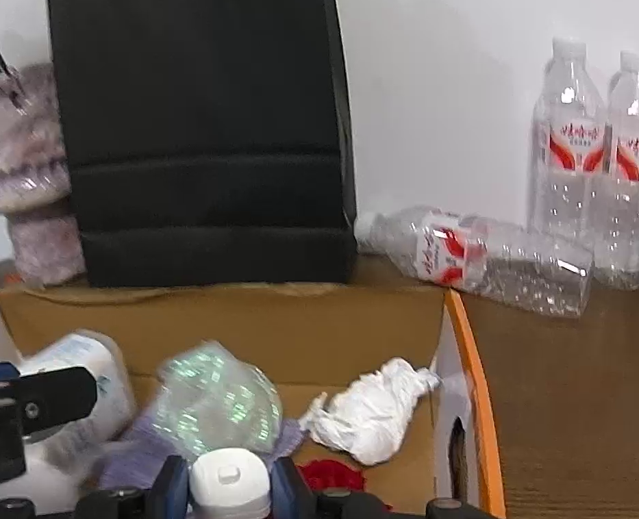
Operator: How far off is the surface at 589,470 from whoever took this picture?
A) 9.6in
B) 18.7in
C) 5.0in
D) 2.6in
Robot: A) 9.6in
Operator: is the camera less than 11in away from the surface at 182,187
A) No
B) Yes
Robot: A) No
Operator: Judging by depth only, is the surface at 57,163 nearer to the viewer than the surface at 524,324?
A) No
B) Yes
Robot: A) No
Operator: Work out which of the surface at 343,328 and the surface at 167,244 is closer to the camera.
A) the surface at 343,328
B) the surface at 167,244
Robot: A) the surface at 343,328
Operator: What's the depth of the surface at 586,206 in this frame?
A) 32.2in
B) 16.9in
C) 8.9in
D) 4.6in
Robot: B) 16.9in
